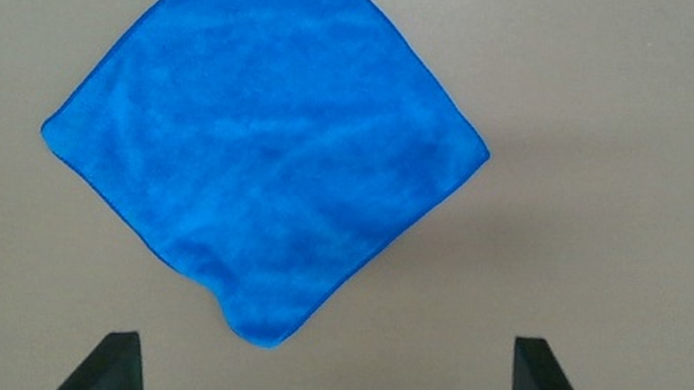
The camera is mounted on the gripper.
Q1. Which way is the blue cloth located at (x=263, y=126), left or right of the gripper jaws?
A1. Looks like left.

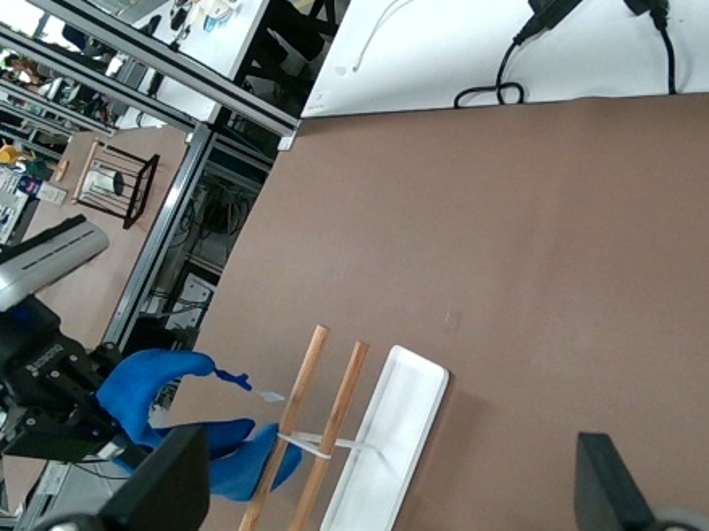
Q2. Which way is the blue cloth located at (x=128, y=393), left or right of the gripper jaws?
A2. Looks like left.

